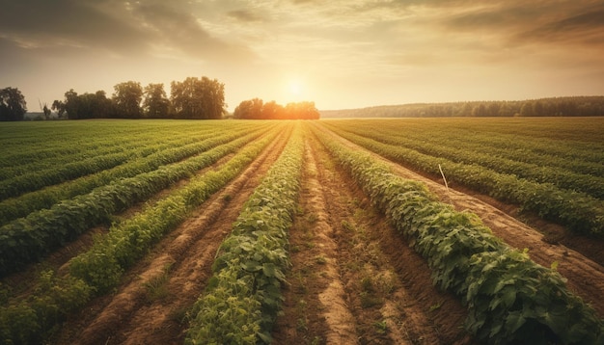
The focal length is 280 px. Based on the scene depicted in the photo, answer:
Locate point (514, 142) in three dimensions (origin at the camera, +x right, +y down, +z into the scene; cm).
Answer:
(2410, -344, 3216)

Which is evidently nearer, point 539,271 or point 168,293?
point 539,271

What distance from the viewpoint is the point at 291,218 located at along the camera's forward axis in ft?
35.2

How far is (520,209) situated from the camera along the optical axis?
11.8m

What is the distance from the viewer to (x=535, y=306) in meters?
4.13

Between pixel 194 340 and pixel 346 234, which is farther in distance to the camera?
pixel 346 234

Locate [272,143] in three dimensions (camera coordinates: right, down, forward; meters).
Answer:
(-3.91, -3.91, 37.72)

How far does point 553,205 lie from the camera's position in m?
10.8

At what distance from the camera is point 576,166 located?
18547 millimetres

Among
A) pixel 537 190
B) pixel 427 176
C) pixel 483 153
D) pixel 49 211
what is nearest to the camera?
pixel 49 211

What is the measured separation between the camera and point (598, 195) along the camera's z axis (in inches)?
503

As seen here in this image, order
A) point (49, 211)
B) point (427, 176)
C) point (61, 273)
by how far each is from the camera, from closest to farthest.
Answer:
point (61, 273)
point (49, 211)
point (427, 176)

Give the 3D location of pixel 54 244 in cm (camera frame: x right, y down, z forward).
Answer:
(-720, 209, 826)

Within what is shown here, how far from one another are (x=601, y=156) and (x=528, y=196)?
16.8 m

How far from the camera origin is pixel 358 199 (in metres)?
14.0

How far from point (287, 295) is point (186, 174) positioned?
12930 millimetres

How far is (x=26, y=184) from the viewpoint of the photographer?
46.3 ft

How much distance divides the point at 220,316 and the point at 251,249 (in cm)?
188

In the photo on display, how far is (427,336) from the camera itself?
5445 millimetres

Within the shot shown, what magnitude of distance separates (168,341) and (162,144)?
85.0ft

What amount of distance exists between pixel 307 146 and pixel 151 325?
1176 inches

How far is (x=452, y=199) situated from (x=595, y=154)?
18.9 m

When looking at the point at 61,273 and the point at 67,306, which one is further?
the point at 61,273
